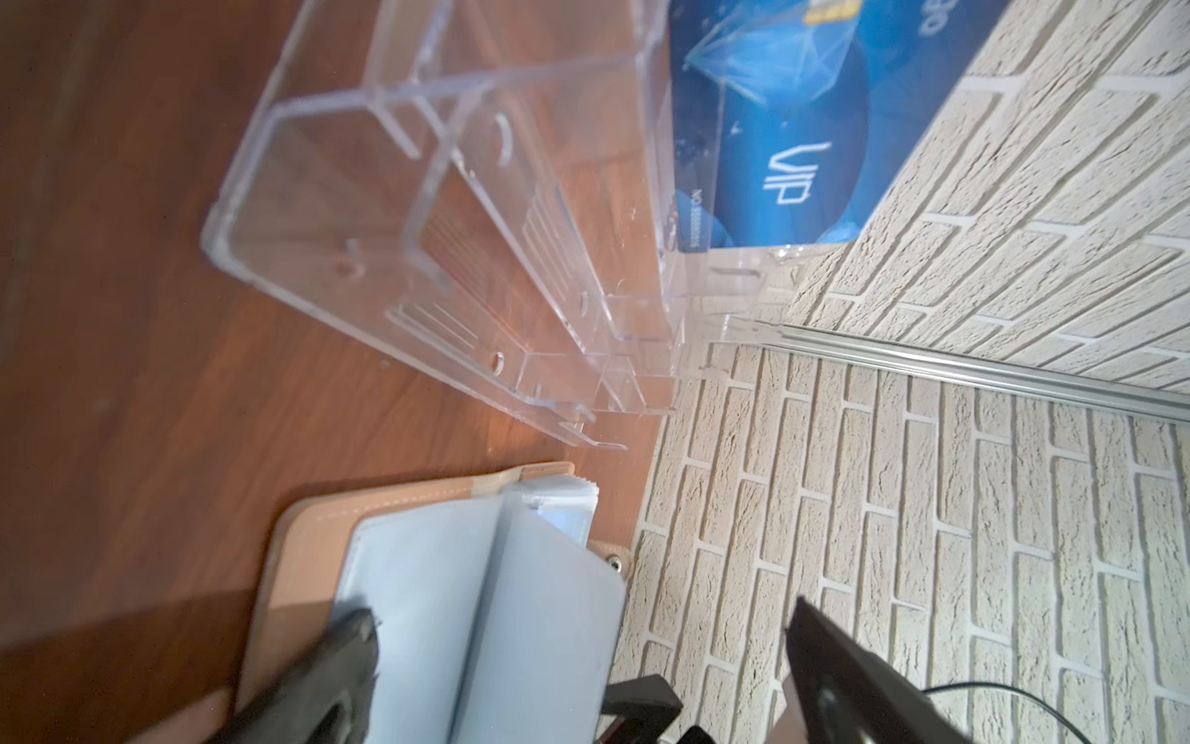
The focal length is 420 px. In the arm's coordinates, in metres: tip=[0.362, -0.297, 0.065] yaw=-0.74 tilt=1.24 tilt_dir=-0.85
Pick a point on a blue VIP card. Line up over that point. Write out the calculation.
Blue VIP card: at (805, 129)
Spot straight below the gripper: (423, 561)
Error right in the image ≈ 0.066 m
Error up in the image ≈ 0.089 m
Image right, in the arm's axes = (cos(yaw), sin(yaw)) = (cos(-0.74), sin(-0.74)) = (0.738, -0.674)
Image up, in the arm's axes = (-sin(yaw), cos(yaw)) = (0.674, 0.738)
Move = error right * image right + error up * image up = 0.066 * (0.738, -0.674) + 0.089 * (0.674, 0.738) = (0.109, 0.021) m
New position = tip + move = (0.362, -0.297) + (0.109, 0.021) = (0.471, -0.276) m
Length of the move = sqrt(0.109^2 + 0.021^2) = 0.111 m
Lined up to begin with (within 0.02 m)? 0.111 >= 0.02, so no
